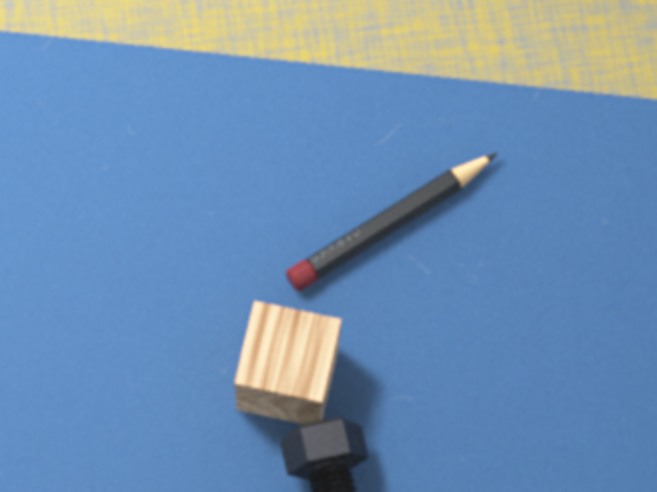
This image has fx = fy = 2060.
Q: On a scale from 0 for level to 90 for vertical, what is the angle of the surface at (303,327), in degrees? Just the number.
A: 0
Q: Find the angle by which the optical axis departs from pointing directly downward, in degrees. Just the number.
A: 22
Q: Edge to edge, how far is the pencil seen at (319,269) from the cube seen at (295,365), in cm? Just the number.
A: 1.6
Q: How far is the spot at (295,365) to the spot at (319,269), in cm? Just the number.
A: 4.9
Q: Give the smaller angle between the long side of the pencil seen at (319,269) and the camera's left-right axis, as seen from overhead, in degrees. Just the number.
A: 34
